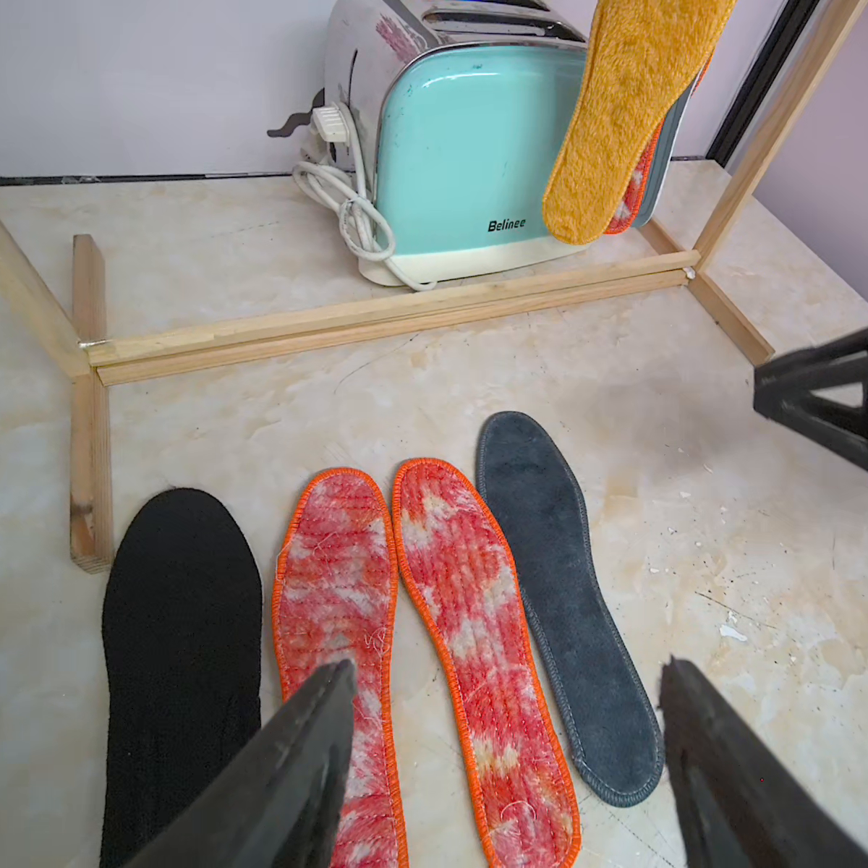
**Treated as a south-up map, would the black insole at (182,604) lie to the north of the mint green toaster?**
yes

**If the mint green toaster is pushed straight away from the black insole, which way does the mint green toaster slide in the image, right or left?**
right

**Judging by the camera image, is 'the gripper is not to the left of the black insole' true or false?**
true

